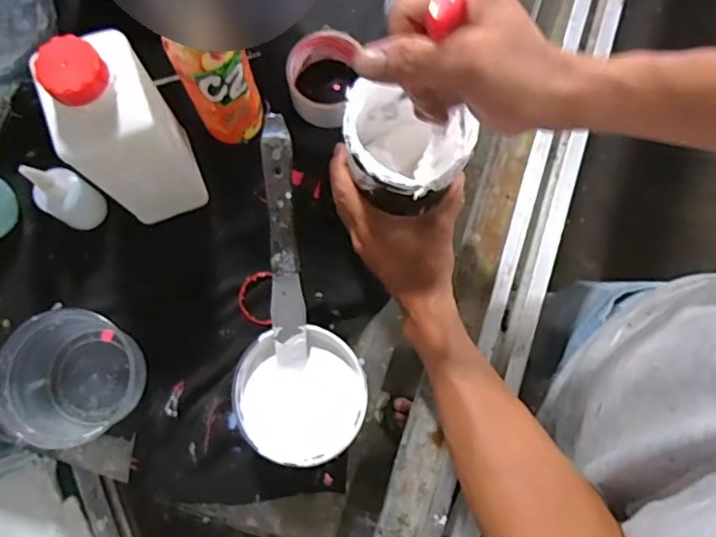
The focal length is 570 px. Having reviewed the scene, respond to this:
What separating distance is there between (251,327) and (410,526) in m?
0.238

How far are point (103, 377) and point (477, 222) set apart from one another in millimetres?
396

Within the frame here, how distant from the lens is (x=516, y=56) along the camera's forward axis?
11.51 inches

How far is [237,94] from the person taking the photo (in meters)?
0.499

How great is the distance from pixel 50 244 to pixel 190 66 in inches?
9.57

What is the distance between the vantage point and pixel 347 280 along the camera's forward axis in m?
0.565

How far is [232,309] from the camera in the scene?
55.4cm

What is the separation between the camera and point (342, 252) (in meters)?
0.578

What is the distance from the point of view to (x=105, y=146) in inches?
15.48

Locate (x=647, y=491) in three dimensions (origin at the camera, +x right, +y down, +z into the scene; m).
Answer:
(0.186, 0.144, 0.365)

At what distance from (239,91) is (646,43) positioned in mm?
1452

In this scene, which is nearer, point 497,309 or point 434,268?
point 434,268

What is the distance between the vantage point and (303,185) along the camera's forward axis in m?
0.579

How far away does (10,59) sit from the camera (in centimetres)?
49.1

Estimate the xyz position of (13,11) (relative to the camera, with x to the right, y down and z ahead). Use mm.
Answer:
(-306, -228, 503)

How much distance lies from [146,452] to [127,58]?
0.343 meters

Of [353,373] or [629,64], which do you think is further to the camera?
[353,373]

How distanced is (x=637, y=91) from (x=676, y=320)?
0.169m

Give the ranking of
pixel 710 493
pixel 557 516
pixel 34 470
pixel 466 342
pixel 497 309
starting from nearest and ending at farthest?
pixel 710 493
pixel 557 516
pixel 466 342
pixel 497 309
pixel 34 470

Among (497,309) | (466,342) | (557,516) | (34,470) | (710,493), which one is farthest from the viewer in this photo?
(34,470)

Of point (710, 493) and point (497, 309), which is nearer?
point (710, 493)

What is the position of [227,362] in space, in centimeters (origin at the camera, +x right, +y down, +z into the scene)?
(-12.5, 9.0, 54.2)

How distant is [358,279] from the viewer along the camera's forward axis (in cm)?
56.8
